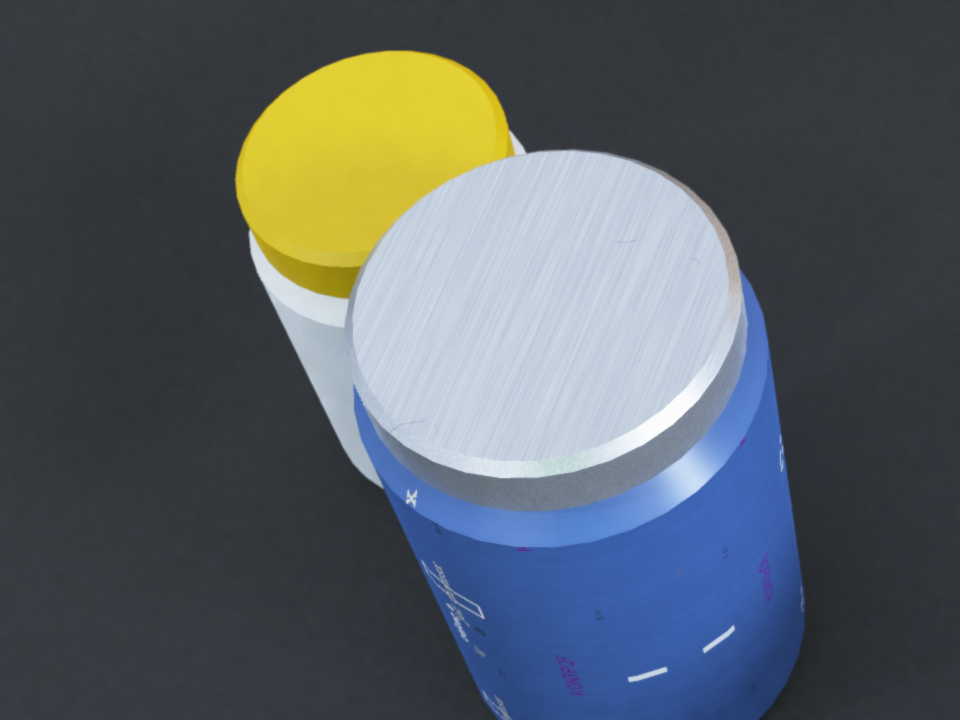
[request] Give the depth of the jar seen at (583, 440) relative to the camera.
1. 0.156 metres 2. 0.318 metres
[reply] 2
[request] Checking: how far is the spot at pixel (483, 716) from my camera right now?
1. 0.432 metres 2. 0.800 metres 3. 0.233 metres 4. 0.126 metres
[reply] 1
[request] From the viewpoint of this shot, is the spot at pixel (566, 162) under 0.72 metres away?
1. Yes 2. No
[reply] 1
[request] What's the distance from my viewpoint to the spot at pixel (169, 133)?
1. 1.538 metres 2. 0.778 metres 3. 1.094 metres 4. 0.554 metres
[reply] 4
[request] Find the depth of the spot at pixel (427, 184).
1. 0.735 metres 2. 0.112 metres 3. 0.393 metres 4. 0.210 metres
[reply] 3
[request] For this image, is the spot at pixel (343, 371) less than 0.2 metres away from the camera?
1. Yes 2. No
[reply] 2
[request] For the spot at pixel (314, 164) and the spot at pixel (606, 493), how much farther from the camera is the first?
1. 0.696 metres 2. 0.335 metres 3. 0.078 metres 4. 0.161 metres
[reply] 3
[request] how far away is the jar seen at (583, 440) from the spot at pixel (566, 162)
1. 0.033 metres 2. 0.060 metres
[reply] 2
